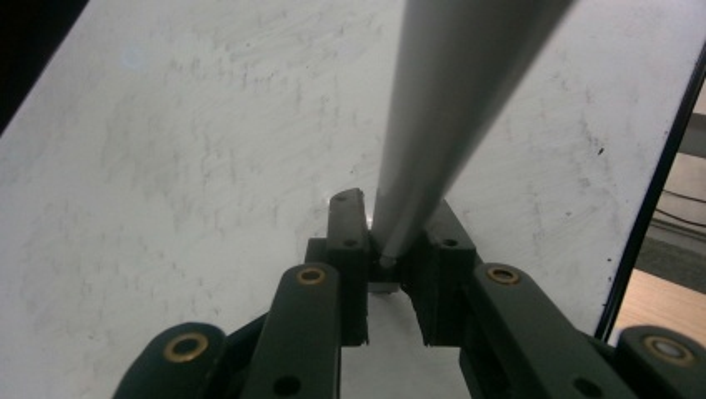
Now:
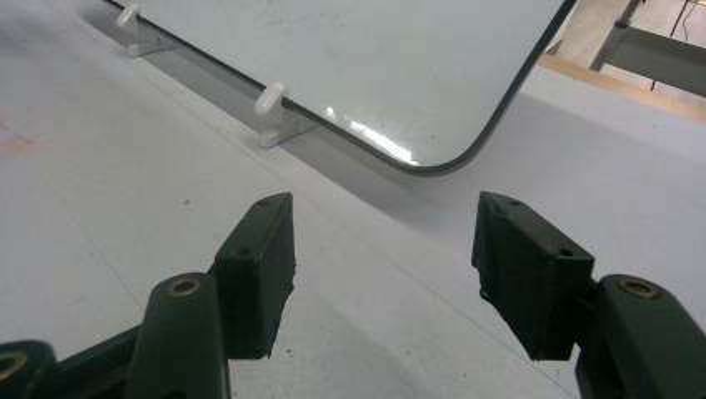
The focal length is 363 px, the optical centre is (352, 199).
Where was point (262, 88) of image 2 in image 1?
out of view
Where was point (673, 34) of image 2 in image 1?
hidden
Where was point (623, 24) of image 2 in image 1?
hidden
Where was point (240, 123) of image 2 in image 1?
out of view
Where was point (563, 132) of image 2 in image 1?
out of view
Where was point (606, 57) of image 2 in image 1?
hidden
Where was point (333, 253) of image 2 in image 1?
out of view
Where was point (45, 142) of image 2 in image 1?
out of view
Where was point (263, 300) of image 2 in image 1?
on the gripper
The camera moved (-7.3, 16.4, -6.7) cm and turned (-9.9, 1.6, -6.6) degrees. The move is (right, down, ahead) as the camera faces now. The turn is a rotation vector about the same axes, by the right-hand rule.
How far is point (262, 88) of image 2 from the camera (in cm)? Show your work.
Match in image 1: out of view, so can't triangulate
Depth ≈ 22.3 cm
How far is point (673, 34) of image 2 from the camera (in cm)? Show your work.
Match in image 1: hidden, so can't triangulate
Depth ≈ 143.0 cm
